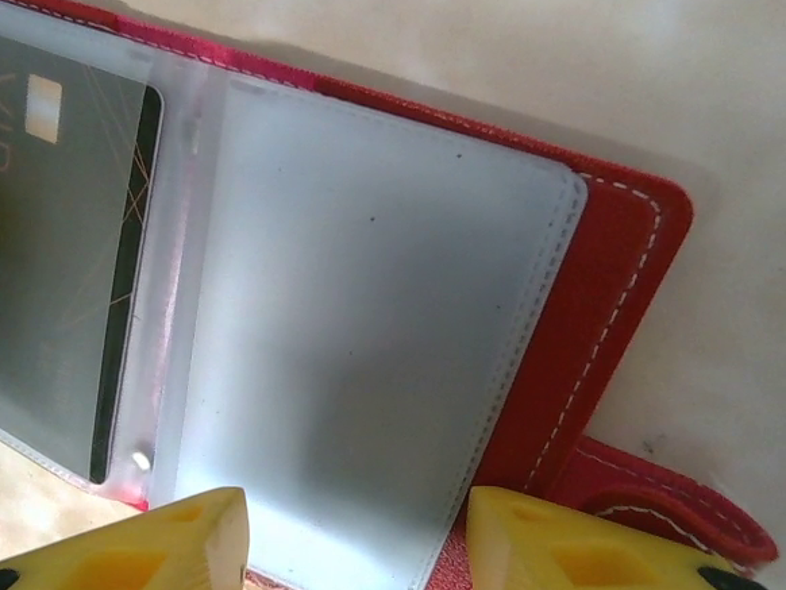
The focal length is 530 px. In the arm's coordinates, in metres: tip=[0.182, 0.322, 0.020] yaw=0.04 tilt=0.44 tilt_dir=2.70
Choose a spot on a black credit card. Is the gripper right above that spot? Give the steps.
Black credit card: pixel (51, 134)
Spot straight below the gripper: (372, 490)
Error right in the image ≈ -0.062 m
Error up in the image ≈ 0.066 m
Image right, in the arm's axes = (cos(yaw), sin(yaw)) = (cos(0.04), sin(0.04)) = (0.999, 0.040)
Image up, in the arm's axes = (-sin(yaw), cos(yaw)) = (-0.040, 0.999)
Move = error right × image right + error up × image up = -0.062 × (0.999, 0.040) + 0.066 × (-0.040, 0.999) = (-0.065, 0.063) m
New position = tip + move = (0.182, 0.322) + (-0.065, 0.063) = (0.117, 0.385) m
Distance to move = √((-0.065)² + 0.063²) = 0.091 m
Lined up (within 0.02 m)? 0.091 ≥ 0.02, so no
